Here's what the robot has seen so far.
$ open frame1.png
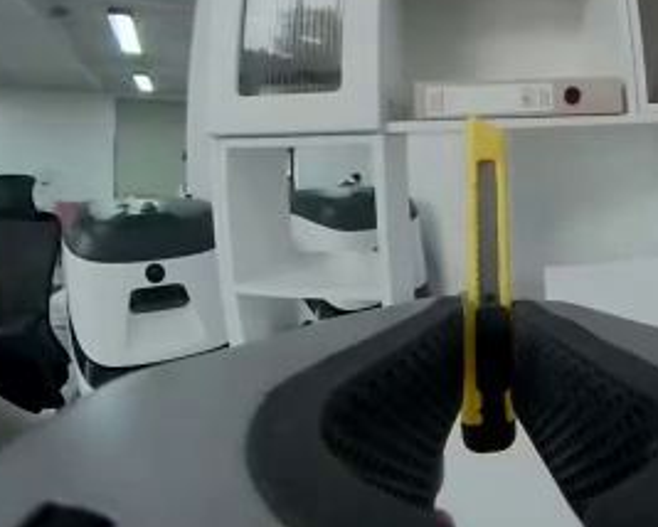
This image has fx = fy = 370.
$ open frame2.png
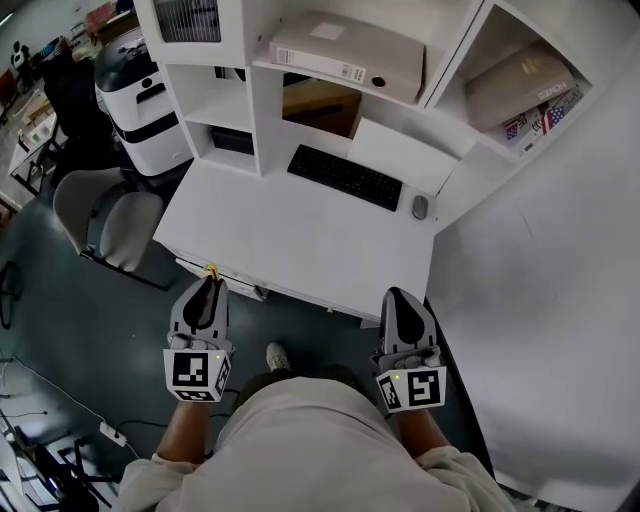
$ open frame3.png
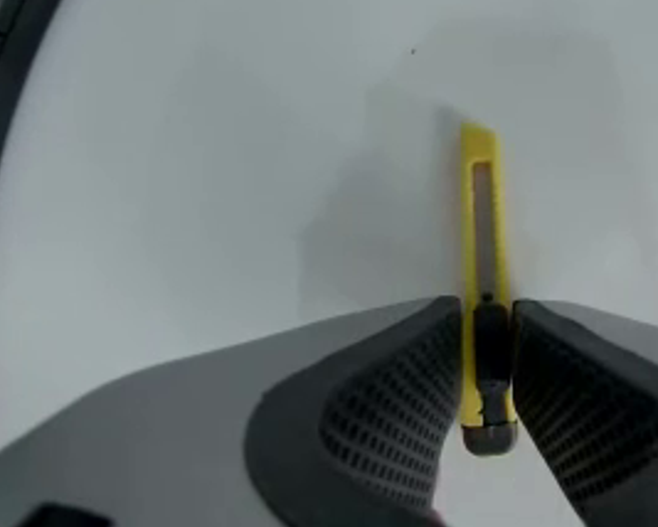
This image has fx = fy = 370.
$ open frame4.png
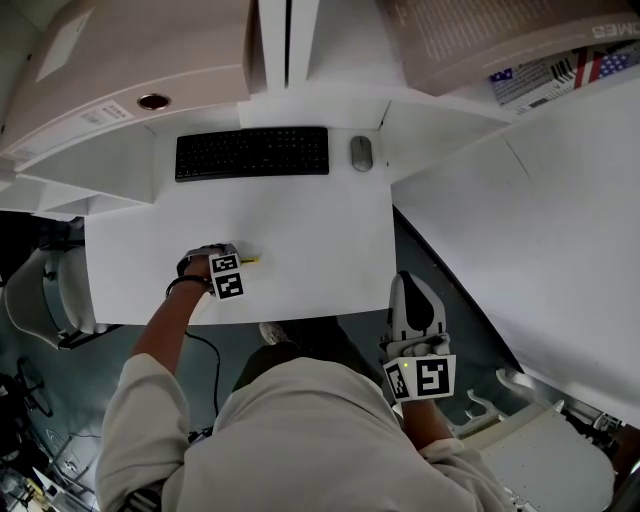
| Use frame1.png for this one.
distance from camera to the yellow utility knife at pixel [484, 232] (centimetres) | 11 |
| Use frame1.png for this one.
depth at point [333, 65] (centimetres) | 52 |
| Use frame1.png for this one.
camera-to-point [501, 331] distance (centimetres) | 11 |
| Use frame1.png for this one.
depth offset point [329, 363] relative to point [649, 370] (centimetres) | 3 |
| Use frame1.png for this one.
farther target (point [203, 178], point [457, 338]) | point [203, 178] |
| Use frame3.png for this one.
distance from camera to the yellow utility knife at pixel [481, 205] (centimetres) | 11 |
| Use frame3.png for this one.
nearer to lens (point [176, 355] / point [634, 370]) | point [634, 370] |
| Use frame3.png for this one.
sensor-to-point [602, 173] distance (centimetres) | 10 |
